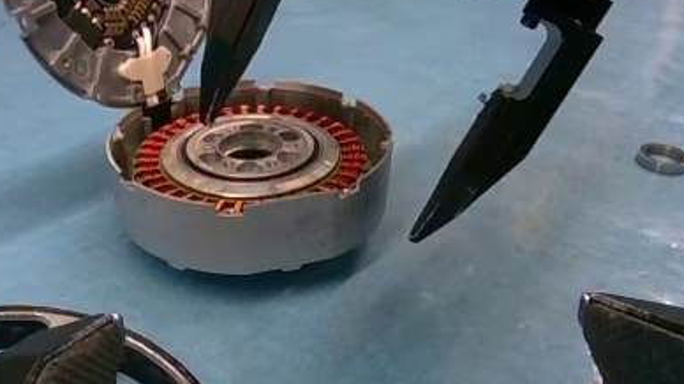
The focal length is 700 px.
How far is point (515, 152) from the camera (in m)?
0.189
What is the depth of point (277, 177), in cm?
22.2
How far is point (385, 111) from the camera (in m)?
0.320
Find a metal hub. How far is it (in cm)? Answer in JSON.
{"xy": [247, 157], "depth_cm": 23.7}
